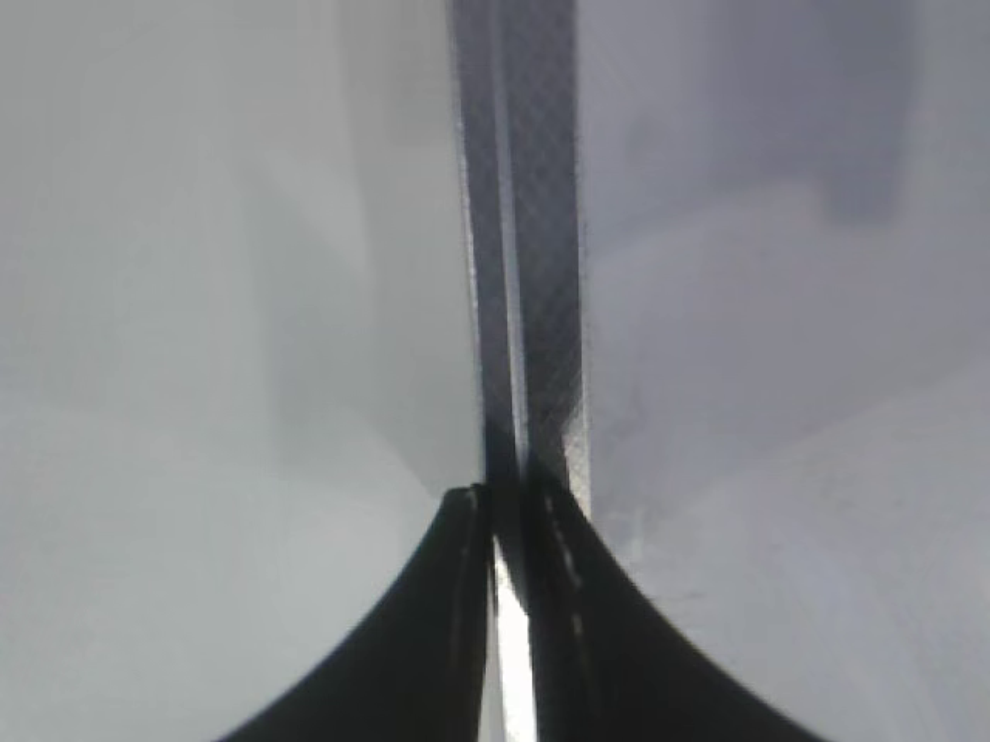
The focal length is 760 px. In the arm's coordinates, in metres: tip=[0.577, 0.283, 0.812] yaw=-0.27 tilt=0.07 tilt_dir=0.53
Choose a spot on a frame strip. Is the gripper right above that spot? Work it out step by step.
Frame strip: pixel (534, 232)
Spot straight below the gripper: (508, 532)
Offset right in the image ~ 0.003 m
Offset up in the image ~ 0.052 m
Image right, in the arm's axes = (cos(yaw), sin(yaw)) = (cos(-0.27), sin(-0.27)) = (0.964, -0.267)
Image up, in the arm's axes = (-sin(yaw), cos(yaw)) = (0.267, 0.964)
Move = offset right * image right + offset up * image up = 0.003 * (0.964, -0.267) + 0.052 * (0.267, 0.964) = (0.017, 0.049) m
New position = tip + move = (0.577, 0.283) + (0.017, 0.049) = (0.594, 0.332) m
Distance to move = sqrt(0.017**2 + 0.049**2) = 0.052 m
Lined up (within 0.02 m)? 0.052 >= 0.02, so no
